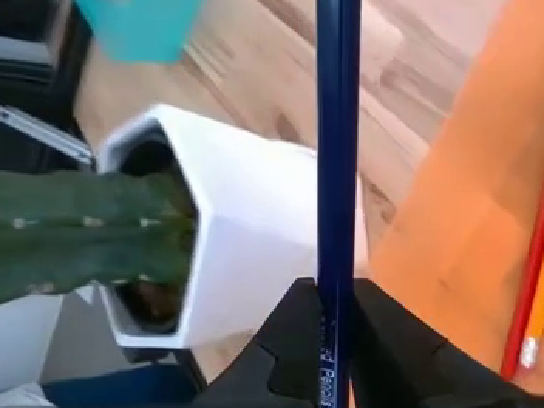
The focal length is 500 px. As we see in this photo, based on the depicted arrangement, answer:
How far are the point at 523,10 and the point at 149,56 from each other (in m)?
0.402

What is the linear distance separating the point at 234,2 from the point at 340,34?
41.6 centimetres

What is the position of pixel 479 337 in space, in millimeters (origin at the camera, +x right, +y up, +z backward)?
(114, -73, -268)

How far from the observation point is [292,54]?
399mm

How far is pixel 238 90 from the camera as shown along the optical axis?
45.4cm

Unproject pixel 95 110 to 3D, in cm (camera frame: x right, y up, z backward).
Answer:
(-25.0, 13.2, -72.1)

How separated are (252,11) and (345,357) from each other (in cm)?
40.4

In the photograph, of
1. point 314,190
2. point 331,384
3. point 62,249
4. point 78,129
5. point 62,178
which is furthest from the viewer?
point 78,129

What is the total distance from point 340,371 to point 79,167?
0.736 m

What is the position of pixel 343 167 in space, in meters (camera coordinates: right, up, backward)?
(0.013, 0.006, -0.087)

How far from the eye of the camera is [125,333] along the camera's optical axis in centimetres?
29.9

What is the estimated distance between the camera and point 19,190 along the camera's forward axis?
0.237 metres

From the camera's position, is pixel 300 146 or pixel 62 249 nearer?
pixel 62 249

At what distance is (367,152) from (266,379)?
288 millimetres

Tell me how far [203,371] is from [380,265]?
0.799 ft

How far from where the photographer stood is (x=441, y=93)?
0.295m

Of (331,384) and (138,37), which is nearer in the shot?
(331,384)

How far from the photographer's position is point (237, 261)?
25.6 cm

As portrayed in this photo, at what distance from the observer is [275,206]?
0.274 metres

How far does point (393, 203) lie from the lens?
32.0 centimetres

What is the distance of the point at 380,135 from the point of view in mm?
329

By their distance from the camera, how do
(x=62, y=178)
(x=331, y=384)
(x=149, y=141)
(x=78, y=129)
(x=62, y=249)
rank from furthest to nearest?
(x=78, y=129), (x=149, y=141), (x=62, y=178), (x=62, y=249), (x=331, y=384)

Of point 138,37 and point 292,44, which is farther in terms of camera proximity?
point 138,37
